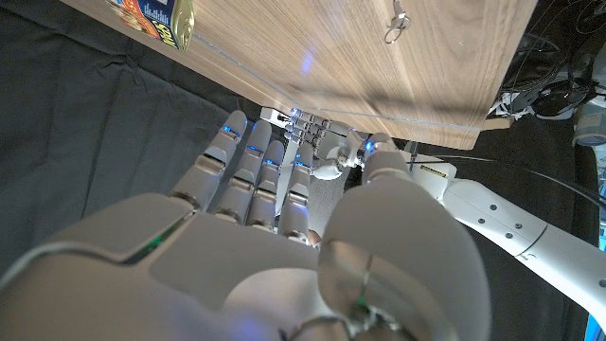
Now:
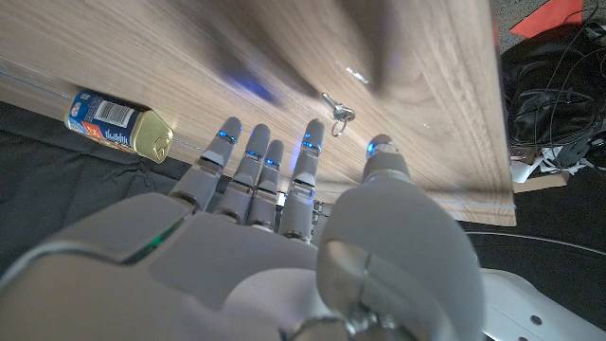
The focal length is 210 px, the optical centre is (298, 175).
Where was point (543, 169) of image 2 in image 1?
[497, 112]
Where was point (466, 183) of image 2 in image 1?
[458, 104]
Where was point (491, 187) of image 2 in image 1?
[475, 108]
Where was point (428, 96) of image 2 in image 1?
[479, 15]
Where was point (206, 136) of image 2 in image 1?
[234, 31]
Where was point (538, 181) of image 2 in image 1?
[491, 122]
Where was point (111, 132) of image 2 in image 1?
[150, 7]
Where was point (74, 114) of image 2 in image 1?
out of view
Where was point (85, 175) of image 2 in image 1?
[66, 62]
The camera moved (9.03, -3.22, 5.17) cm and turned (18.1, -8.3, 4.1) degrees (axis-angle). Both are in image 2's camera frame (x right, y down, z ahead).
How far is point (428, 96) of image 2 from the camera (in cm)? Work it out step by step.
Same point in image 1: (479, 15)
Lens distortion: small, but non-square pixels can throw off triangulation
Depth by eye: about 14.1 cm
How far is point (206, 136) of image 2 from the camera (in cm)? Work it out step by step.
Same point in image 1: (234, 31)
Lens distortion: small, but non-square pixels can throw off triangulation
Depth by eye: about 34.7 cm
